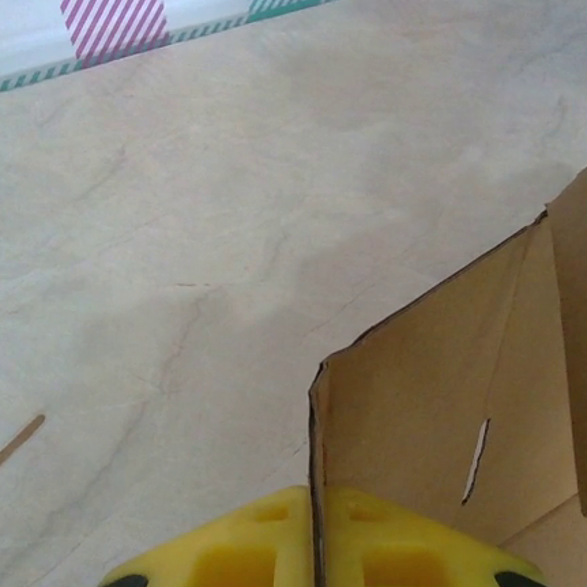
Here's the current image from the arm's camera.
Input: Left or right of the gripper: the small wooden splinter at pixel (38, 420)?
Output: left
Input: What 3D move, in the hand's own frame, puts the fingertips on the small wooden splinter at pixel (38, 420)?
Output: Left 0.127 metres, then down 0.078 metres, then forward 0.132 metres
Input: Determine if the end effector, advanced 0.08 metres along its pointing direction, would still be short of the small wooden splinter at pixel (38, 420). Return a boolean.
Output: True
